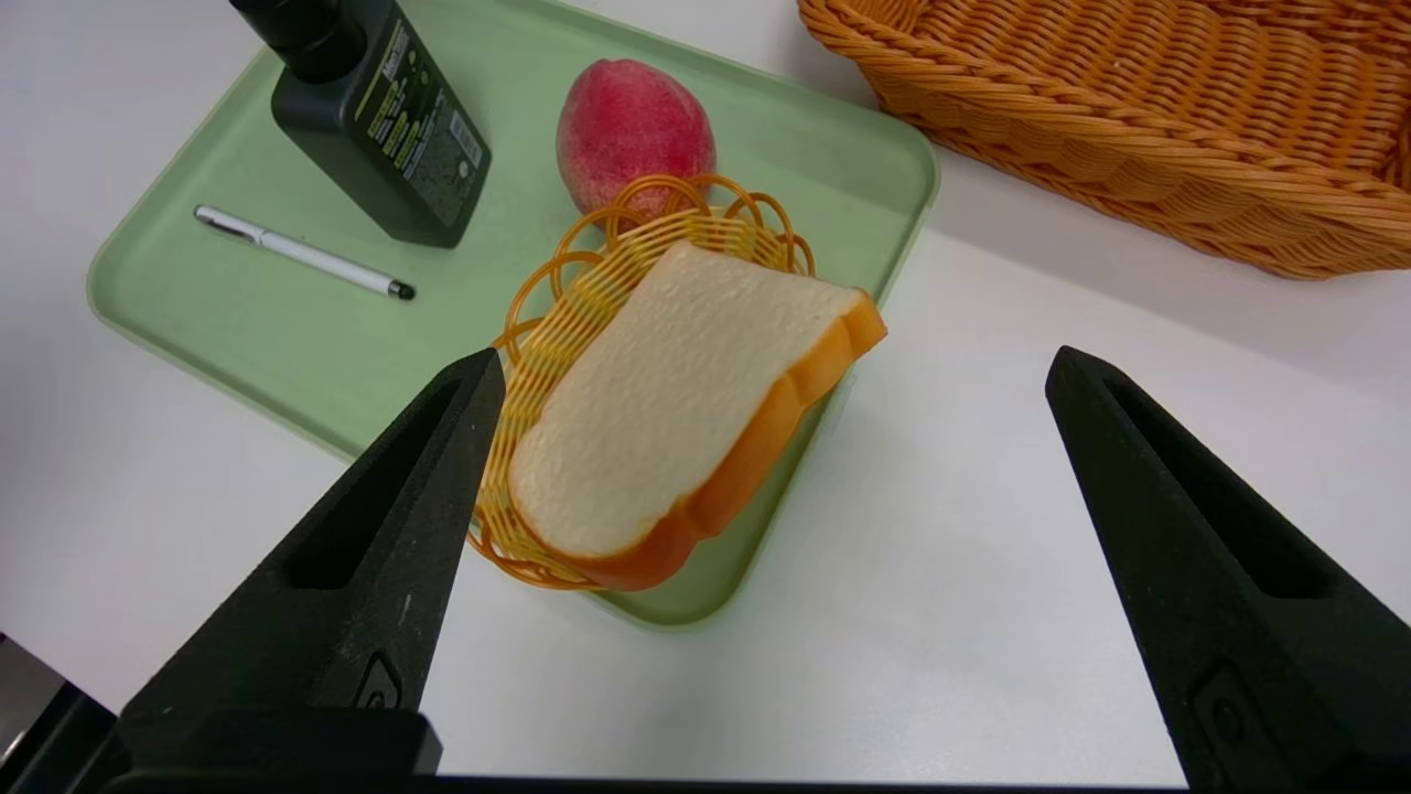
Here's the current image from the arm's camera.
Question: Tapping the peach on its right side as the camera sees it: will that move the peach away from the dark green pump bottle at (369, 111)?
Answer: no

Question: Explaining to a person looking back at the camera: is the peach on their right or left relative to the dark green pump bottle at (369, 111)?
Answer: left

